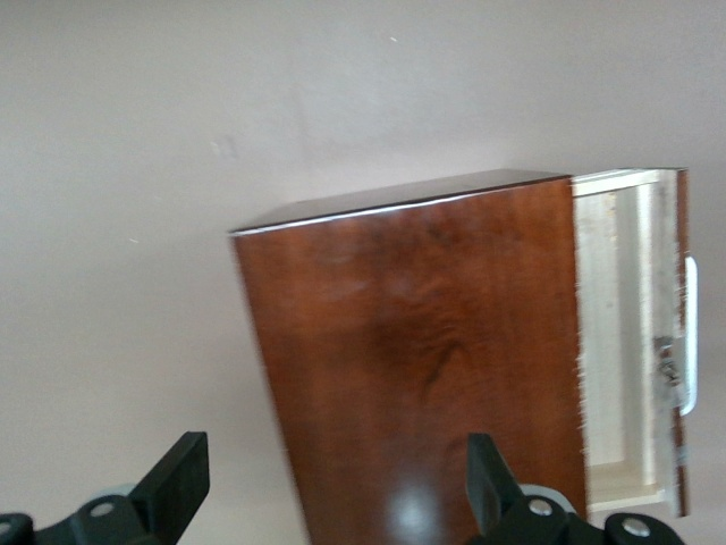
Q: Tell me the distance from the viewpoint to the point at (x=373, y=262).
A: It's 0.332m away.
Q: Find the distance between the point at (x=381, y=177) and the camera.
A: The point at (x=381, y=177) sits about 0.519m away.
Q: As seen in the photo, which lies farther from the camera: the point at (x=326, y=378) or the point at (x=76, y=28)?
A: the point at (x=76, y=28)
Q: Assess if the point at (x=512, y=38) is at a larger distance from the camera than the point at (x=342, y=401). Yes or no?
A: yes
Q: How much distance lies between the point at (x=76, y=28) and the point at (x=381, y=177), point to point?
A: Looks like 0.379m.
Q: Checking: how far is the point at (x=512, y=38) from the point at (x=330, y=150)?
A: About 0.234m, straight-line.
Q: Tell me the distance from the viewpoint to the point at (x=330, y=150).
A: The depth is 0.512m.
